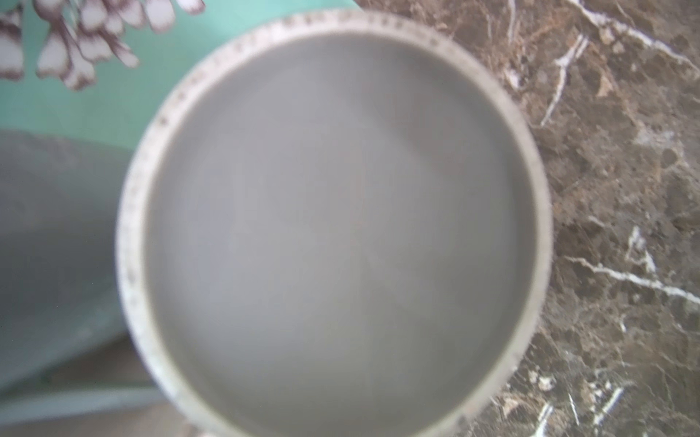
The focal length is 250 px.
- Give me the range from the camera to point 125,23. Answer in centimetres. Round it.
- 13 centimetres
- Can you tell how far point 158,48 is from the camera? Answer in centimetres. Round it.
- 13 centimetres
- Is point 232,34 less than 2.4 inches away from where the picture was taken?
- No
